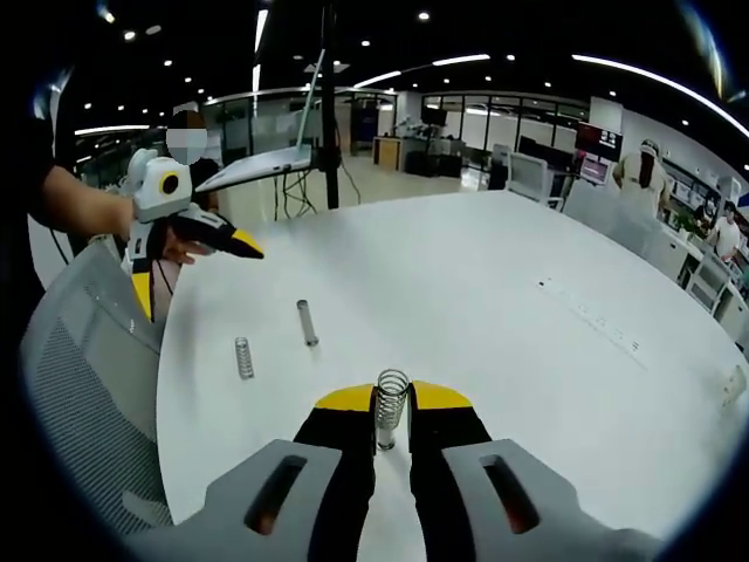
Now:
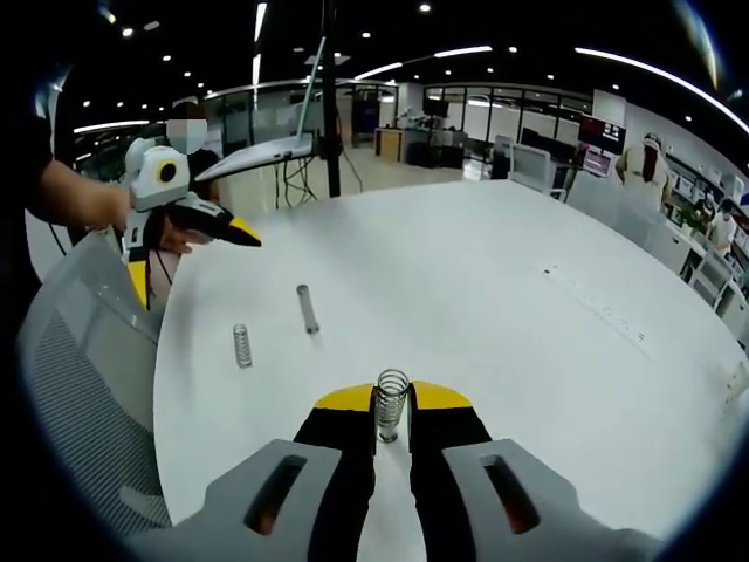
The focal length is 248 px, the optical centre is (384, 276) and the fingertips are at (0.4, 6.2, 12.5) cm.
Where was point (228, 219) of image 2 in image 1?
[230, 231]
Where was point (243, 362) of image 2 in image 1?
[244, 374]
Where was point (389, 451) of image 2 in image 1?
[386, 458]
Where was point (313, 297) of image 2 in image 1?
[312, 312]
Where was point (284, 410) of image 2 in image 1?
[285, 419]
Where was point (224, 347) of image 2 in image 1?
[226, 358]
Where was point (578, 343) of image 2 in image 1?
[572, 354]
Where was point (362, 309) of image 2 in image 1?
[359, 323]
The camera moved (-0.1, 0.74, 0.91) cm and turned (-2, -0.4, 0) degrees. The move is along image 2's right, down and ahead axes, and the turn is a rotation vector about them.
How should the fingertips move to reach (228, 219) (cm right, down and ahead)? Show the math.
Match in image 1: (230, 231)
Lens distortion: too large to triangulate
Depth ~ 24.6 cm
Right of the camera ~ -18.4 cm
Down from the camera ~ -6.7 cm
Offset = (right, down, depth) - fingertips = (-18.4, -6.7, 24.6) - (0.4, 6.2, 12.5) = (-18.8, -12.9, 12.1) cm
Would closing now pinch that exact spot? no
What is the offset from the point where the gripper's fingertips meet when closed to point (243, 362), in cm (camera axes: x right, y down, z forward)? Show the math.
Match in image 1: (244, 374)
Lens distortion: too large to triangulate
Depth ~ 20.9 cm
Right of the camera ~ -14.2 cm
Down from the camera ~ 8.7 cm
Offset = (right, down, depth) - fingertips = (-14.2, 8.7, 20.9) - (0.4, 6.2, 12.5) = (-14.6, 2.5, 8.4) cm
Would closing now pinch that exact spot? no
